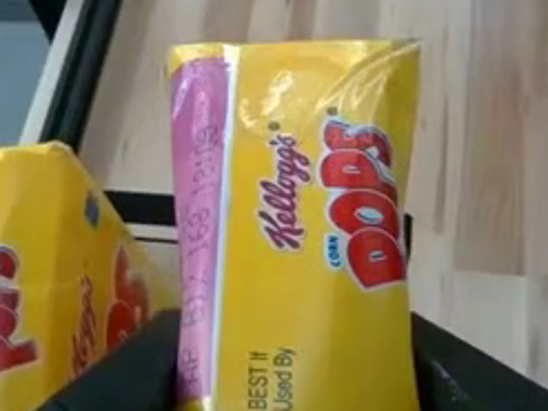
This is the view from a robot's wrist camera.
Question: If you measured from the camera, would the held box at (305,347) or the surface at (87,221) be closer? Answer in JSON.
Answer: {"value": "held box at (305,347)"}

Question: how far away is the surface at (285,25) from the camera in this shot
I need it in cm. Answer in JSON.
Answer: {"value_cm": 49.9}

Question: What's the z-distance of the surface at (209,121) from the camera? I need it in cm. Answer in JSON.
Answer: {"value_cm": 10.2}

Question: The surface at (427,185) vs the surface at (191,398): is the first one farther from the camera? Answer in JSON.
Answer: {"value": true}

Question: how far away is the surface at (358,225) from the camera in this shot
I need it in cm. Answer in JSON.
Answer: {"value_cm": 9.2}

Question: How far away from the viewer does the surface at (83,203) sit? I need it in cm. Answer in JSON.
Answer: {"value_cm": 14.7}

